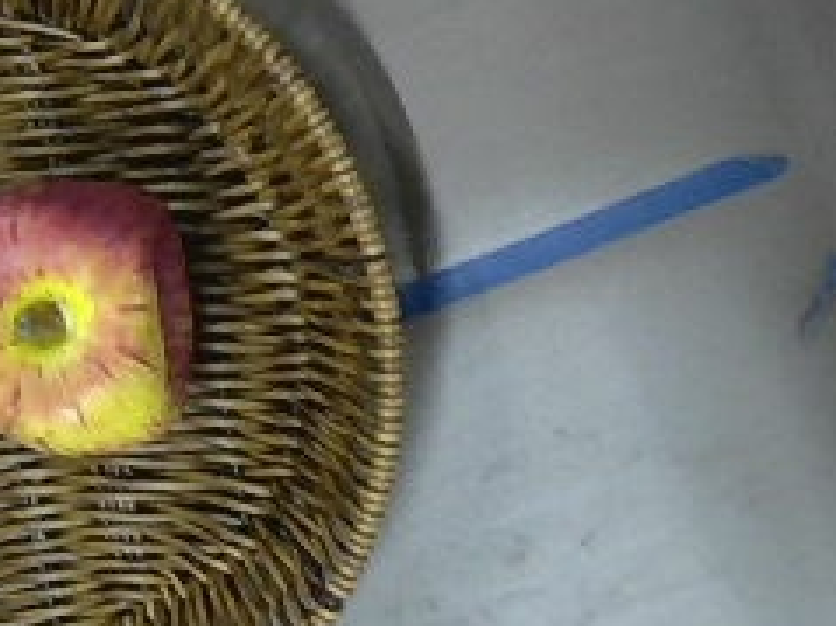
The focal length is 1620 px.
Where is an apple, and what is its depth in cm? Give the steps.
Location: (57, 281)
Edge pixels: (59, 180), (59, 452)
Span in the image = 452 − 180 = 272 px
True span ≈ 6.8 cm
Distance from the camera = focal length × true span / span in the image = 1620 × 6.8 / 272 = 40.5 cm
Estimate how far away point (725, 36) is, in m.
0.439
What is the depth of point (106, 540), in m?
0.472
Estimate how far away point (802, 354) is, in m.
0.455
